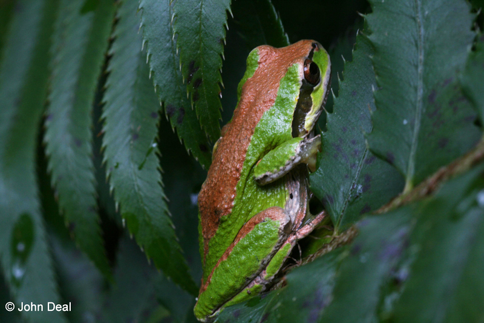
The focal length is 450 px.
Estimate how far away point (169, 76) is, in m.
0.06
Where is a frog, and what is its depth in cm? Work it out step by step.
Pixel: (261, 176)
Opposite edges: (210, 321), (302, 40)
Size in the image = √((302 - 210)² + (321 - 40)²) = 296 px
Physical size ≈ 3.9 cm
Distance from the camera = focal length × physical size / size in the image = 450 × 3.9 / 296 = 5.9 cm
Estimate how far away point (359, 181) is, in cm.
4.6
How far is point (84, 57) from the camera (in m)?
0.07
